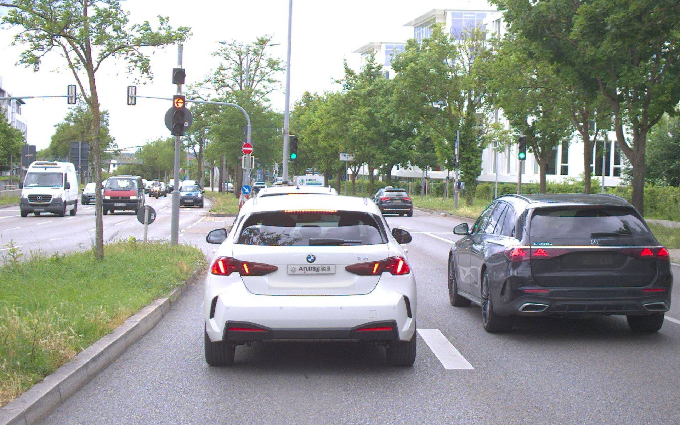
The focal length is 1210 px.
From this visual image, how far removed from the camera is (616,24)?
73.5ft

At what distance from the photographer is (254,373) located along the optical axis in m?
10.1

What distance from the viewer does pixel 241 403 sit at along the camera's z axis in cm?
868

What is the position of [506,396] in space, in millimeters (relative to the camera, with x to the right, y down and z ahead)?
(1266, 1403, 9095)

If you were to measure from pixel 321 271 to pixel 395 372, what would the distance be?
115 cm

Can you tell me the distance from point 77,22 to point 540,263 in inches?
400

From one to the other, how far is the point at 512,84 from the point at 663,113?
7.81 m

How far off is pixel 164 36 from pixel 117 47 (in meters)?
1.19

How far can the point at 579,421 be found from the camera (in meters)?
8.26

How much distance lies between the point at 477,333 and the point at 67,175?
47.5m

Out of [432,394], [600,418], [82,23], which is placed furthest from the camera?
[82,23]

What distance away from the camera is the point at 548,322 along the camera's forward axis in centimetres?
1137

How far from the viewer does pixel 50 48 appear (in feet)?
60.4

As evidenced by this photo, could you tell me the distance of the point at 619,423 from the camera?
8149mm

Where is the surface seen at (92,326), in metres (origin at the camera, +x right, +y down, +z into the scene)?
(-2.29, 1.10, 11.37)

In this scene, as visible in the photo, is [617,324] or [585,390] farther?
[617,324]

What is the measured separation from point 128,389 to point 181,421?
139 cm

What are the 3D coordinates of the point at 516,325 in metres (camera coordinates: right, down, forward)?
(1.74, 1.13, 11.78)

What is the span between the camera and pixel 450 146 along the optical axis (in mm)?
77044

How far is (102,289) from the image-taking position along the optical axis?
15.0 metres

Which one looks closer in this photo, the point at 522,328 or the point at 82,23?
the point at 522,328

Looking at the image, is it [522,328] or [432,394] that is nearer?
[432,394]

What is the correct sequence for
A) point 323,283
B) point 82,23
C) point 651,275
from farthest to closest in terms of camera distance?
point 82,23 → point 651,275 → point 323,283
